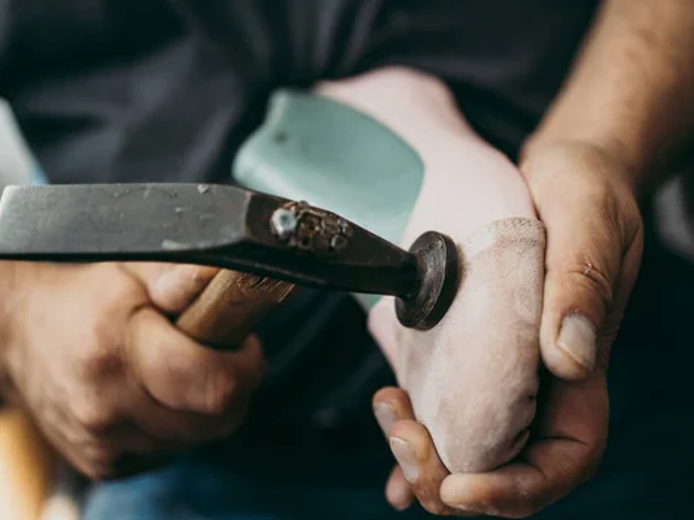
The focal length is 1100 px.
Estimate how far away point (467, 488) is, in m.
0.356
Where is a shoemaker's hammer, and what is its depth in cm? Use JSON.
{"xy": [226, 242], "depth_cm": 32.4}
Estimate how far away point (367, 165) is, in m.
0.433
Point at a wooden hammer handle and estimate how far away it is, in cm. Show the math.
Location: (232, 308)
Endpoints: (181, 330), (289, 283)
Apparent span = √((289 − 181)² + (330 − 283)²) = 118 px
True span ≈ 4.2 cm
Depth = focal length × true span / apparent span = 1100 × 4.2 / 118 = 39.2 cm
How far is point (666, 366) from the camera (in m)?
0.530
